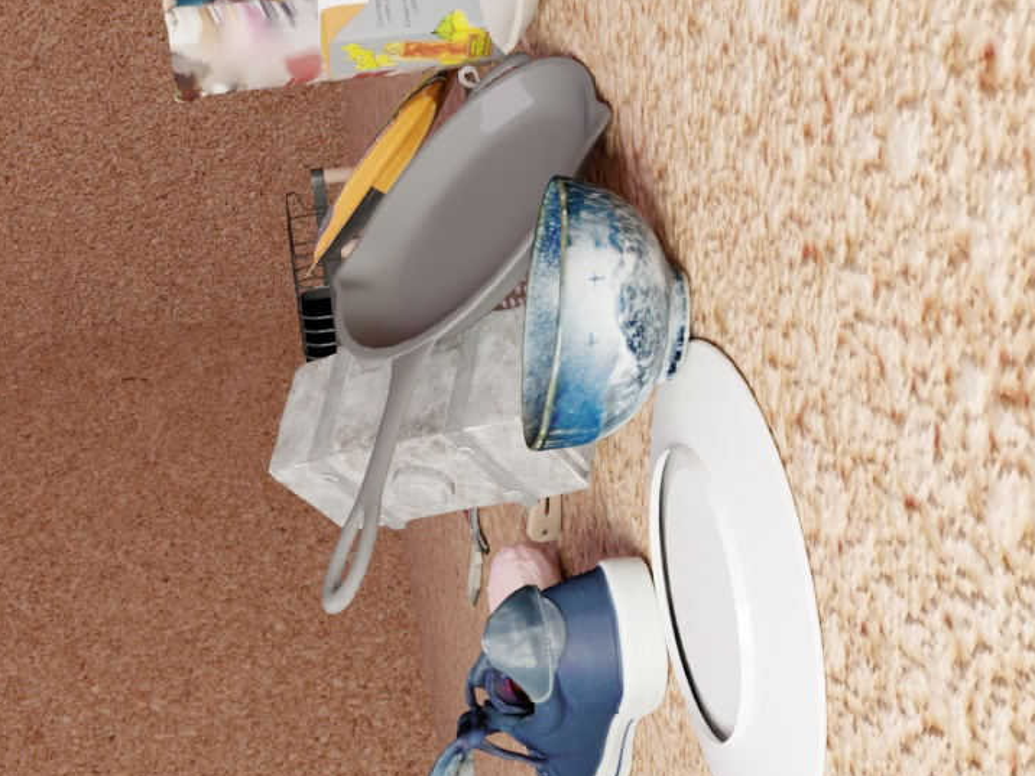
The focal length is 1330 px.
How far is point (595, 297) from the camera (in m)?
0.523
